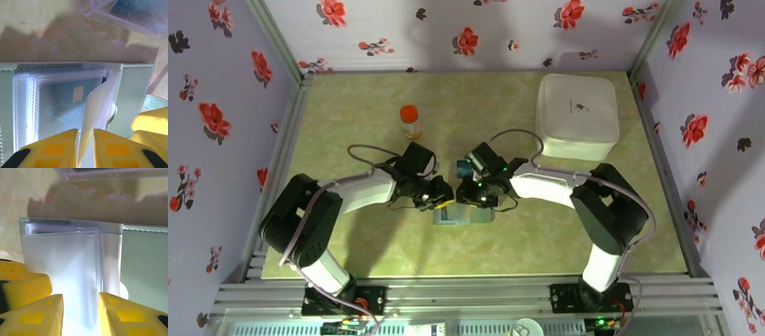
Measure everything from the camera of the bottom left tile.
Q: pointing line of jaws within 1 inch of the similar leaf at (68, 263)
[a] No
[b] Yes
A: [b]
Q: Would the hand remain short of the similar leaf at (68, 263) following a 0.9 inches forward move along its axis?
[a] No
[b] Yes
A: [b]
